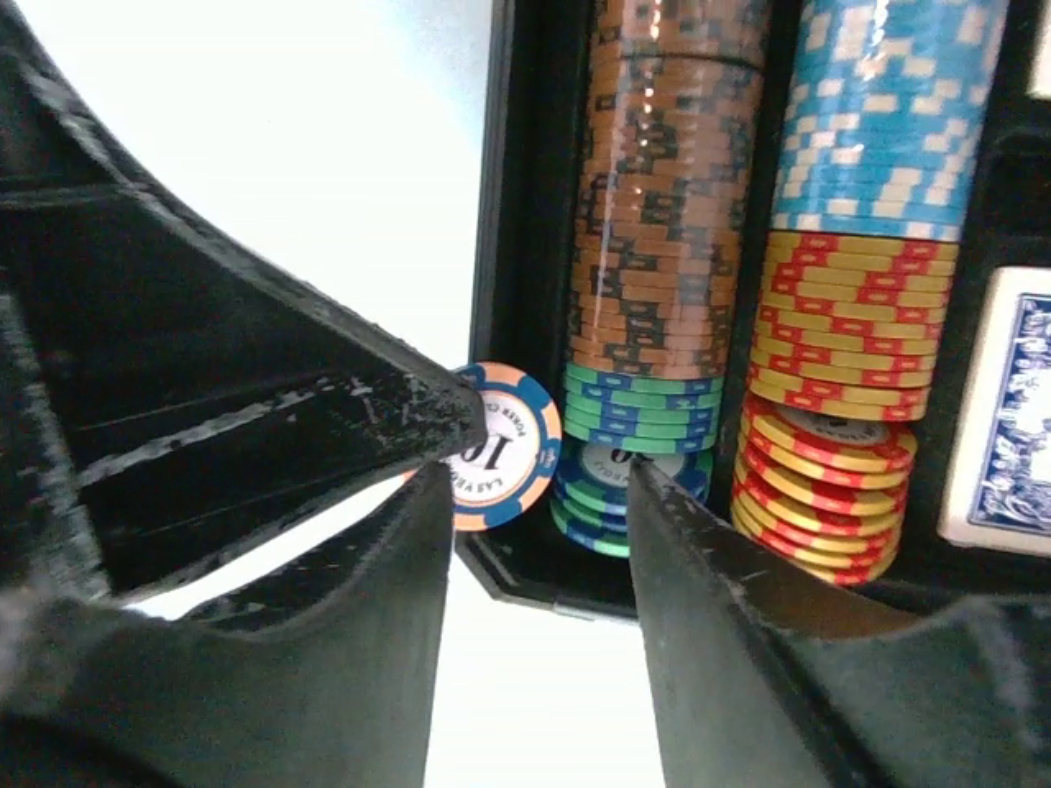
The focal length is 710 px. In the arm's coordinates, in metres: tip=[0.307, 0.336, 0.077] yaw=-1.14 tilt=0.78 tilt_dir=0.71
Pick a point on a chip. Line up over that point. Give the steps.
Chip: pixel (503, 468)
Where the gripper would land: (558, 460)
Offset right in the picture ≈ -0.012 m
Offset up in the picture ≈ -0.001 m
Picture right, in the arm's axes = (cos(yaw), sin(yaw)) = (cos(-1.14), sin(-1.14)) = (0.418, -0.909)
Picture up, in the arm's axes = (-sin(yaw), cos(yaw)) = (0.909, 0.418)
Move = offset right × picture right + offset up × picture up = -0.012 × (0.418, -0.909) + (-0.001) × (0.909, 0.418) = (-0.006, 0.010) m
New position = tip + move = (0.307, 0.336) + (-0.006, 0.010) = (0.301, 0.346) m
Length of the move = √((-0.006)² + 0.010²) = 0.012 m
Lined up before the move (within 0.02 m)? 0.012 < 0.02, so yes
